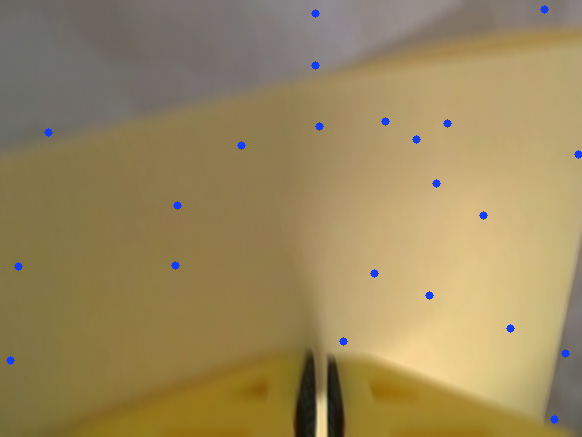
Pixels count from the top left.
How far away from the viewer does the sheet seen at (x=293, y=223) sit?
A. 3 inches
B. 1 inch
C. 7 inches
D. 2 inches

A. 3 inches

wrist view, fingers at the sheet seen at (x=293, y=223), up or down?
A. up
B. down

A. up

